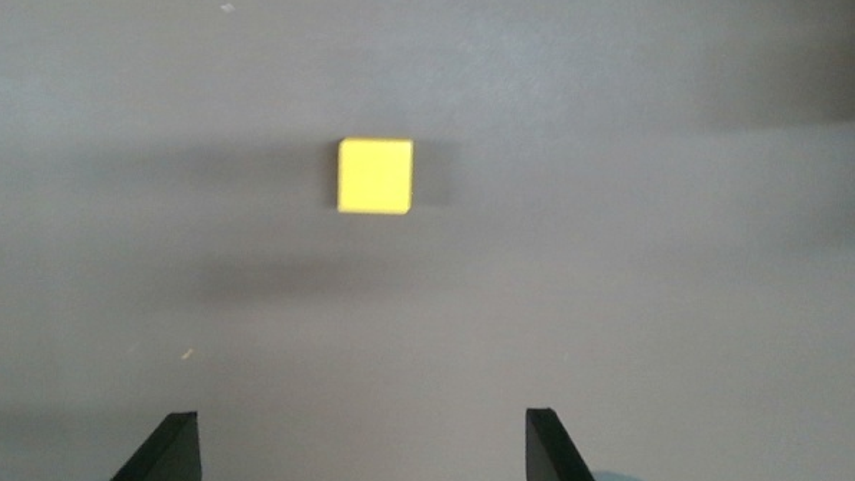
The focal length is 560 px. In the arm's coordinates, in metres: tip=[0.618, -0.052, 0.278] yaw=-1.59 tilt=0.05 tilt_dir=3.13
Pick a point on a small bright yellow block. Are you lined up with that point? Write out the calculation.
Small bright yellow block: at (375, 165)
Going straight down, the gripper lands at: (382, 234)
Gap right in the image ~ -0.003 m
Gap up in the image ~ 0.058 m
Image right, in the arm's axes = (cos(yaw), sin(yaw)) = (cos(-1.59), sin(-1.59)) = (-0.019, -1.000)
Image up, in the arm's axes = (-sin(yaw), cos(yaw)) = (1.000, -0.019)
Move = gap right * image right + gap up * image up = -0.003 * (-0.019, -1.000) + 0.058 * (1.000, -0.019) = (0.058, 0.002) m
Goal = tip + move = (0.618, -0.052) + (0.058, 0.002) = (0.676, -0.050) m
Length of the move = sqrt(0.058**2 + 0.002**2) = 0.058 m
Lined up (within 0.02 m)? 0.058 >= 0.02, so no
